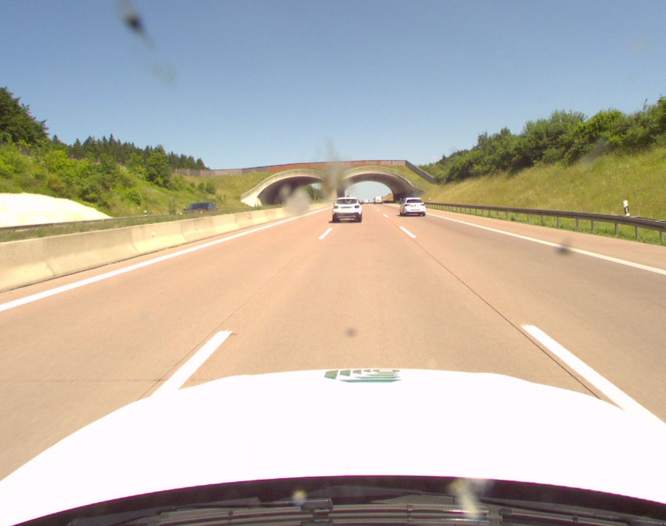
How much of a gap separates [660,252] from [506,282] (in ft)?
20.3

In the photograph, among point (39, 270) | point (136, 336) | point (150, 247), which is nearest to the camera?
point (136, 336)

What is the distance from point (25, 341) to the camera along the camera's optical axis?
539 cm

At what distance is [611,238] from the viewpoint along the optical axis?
49.0ft

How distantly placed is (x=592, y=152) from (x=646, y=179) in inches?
622

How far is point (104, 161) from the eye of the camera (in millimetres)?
65713

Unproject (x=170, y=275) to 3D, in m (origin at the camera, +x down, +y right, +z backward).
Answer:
(0.19, -3.22, -9.58)

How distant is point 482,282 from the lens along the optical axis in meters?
7.92

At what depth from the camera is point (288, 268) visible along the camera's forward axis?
1004 centimetres

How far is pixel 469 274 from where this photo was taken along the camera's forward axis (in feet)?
28.8

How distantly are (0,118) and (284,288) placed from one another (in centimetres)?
9246

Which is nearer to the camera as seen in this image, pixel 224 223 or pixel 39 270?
pixel 39 270

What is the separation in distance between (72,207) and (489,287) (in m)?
54.6

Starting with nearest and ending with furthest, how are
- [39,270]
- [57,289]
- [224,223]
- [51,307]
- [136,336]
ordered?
[136,336] < [51,307] < [57,289] < [39,270] < [224,223]

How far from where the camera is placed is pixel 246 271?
984 cm

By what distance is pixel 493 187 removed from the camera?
177 ft

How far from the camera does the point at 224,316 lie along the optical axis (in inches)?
242

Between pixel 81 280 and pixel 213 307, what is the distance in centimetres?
404

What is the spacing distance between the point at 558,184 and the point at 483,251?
2855 centimetres

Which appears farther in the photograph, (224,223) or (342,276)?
(224,223)

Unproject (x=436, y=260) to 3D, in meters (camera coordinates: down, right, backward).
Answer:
(-0.10, 2.44, -10.78)

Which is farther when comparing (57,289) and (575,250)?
(575,250)

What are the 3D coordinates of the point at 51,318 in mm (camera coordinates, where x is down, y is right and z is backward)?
(666, -3662, -6448)
